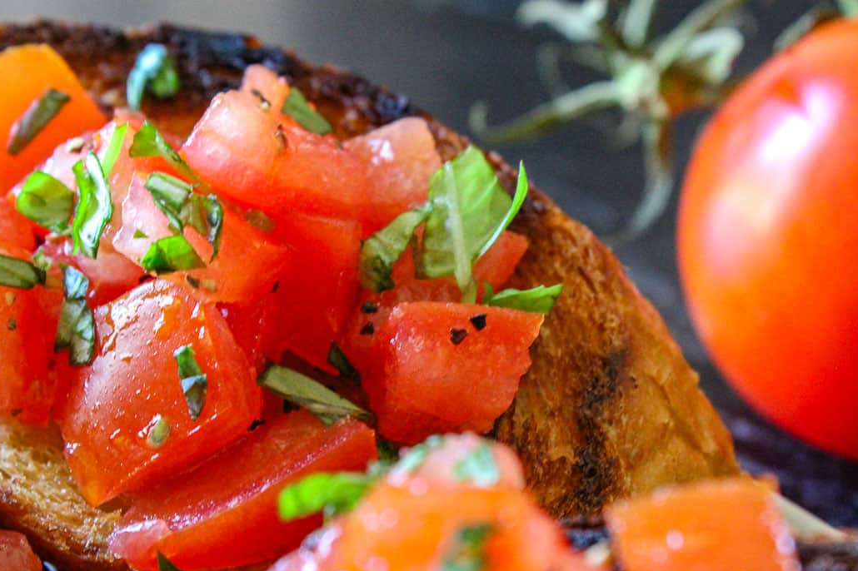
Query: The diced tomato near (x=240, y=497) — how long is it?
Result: It comes to about 21 mm.
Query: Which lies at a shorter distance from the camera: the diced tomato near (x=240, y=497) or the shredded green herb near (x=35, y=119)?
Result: The diced tomato, by the look of it.
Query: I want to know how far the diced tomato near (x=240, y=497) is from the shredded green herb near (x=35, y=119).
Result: Straight line: 44 mm.
